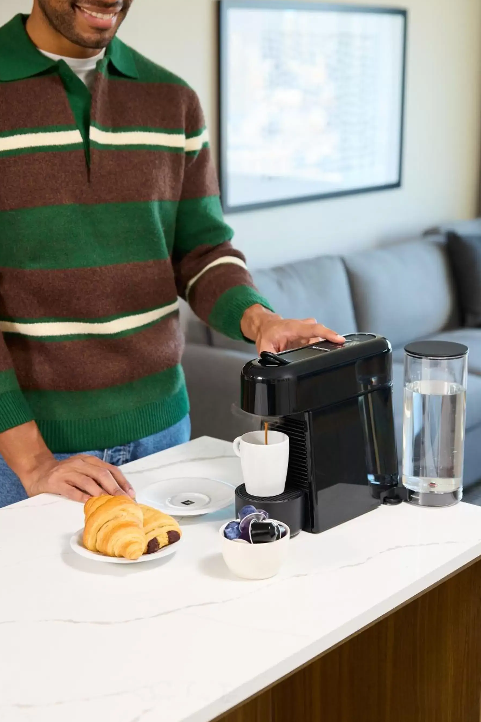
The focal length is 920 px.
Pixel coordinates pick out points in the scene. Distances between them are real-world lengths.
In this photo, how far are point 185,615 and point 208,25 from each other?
293 centimetres

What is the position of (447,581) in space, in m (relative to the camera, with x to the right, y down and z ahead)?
(0.31, 0.33, 1.37)

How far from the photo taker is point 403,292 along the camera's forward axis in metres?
4.12

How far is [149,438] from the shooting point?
1819 mm

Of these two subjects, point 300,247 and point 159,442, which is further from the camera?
point 300,247

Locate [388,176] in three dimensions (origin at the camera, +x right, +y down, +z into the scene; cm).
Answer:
(74, -92, 463)

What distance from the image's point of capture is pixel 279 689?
1.57 metres

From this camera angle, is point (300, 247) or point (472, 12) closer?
point (300, 247)

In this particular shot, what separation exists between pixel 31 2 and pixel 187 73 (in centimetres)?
76

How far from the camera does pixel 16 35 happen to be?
5.46 ft

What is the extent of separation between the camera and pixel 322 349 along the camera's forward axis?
139cm

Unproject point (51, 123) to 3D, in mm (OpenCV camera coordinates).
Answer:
(-342, -429, 1675)

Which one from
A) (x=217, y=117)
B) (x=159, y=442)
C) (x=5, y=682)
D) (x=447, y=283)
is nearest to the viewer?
(x=5, y=682)

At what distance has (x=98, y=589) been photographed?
1.18 meters

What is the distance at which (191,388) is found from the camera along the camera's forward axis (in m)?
3.33

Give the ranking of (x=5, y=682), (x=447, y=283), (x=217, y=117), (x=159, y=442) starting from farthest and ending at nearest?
(x=447, y=283), (x=217, y=117), (x=159, y=442), (x=5, y=682)

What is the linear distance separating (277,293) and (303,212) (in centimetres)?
74

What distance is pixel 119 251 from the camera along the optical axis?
172 centimetres

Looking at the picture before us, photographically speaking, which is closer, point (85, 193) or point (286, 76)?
point (85, 193)

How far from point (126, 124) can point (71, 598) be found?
3.17 feet

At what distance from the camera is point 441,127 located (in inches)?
196

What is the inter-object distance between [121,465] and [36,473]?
203 mm

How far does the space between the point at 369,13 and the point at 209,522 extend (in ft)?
11.5
